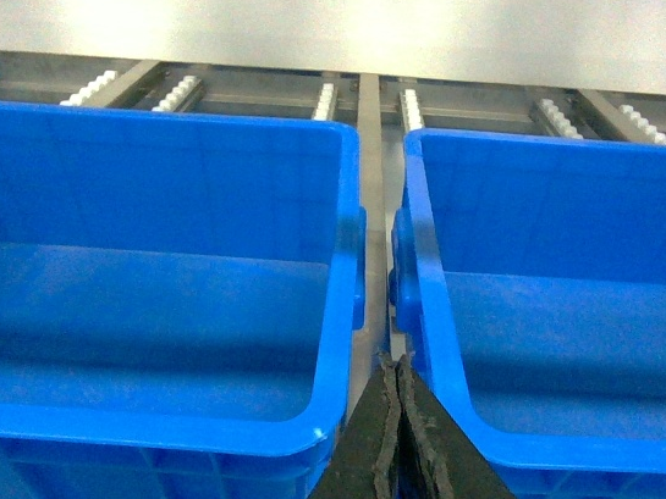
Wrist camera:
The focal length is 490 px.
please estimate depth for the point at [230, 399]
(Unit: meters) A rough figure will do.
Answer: 0.41m.
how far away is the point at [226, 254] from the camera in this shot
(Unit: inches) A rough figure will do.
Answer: 21in.
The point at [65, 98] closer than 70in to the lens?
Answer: Yes.
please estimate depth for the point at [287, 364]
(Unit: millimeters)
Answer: 440mm.
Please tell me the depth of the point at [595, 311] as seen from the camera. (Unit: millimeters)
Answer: 501mm.
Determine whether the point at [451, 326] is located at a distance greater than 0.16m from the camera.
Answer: Yes.
